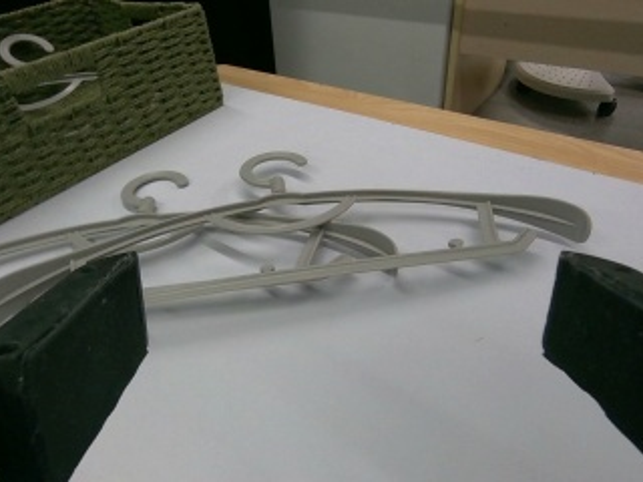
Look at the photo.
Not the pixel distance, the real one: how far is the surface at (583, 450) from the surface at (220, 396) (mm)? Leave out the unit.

192

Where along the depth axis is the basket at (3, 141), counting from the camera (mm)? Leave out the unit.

381

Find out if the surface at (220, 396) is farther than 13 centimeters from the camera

yep

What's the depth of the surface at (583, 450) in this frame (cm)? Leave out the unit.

21.8

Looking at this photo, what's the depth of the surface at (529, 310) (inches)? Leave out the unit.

11.2

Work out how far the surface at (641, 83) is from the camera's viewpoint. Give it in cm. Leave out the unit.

182.6

